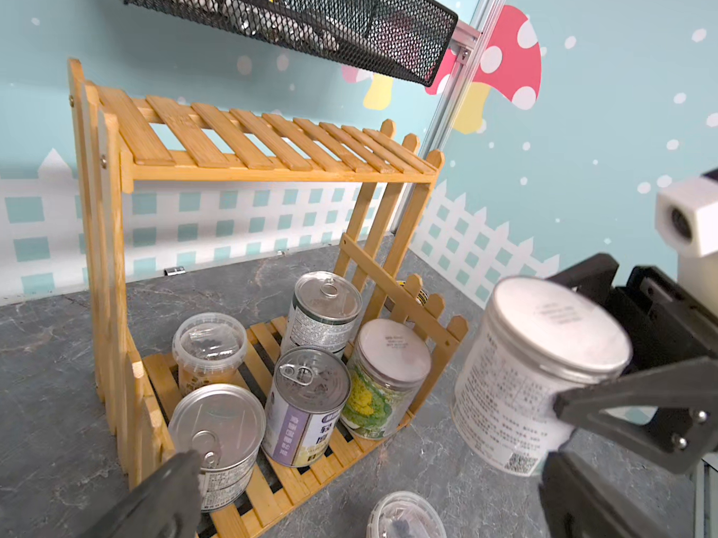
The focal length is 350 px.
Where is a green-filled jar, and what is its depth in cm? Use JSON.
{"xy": [388, 364], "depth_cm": 36.3}
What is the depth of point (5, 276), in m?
0.422
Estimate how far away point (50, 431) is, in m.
0.321
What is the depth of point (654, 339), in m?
0.238
